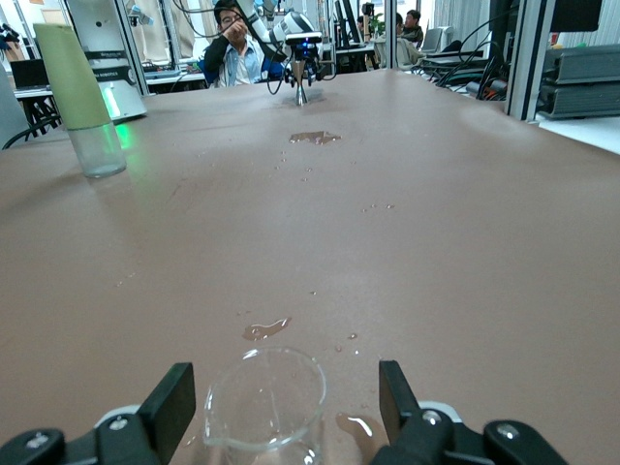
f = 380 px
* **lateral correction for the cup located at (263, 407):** left
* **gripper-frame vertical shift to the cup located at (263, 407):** 2 inches down
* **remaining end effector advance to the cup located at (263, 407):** 2 inches
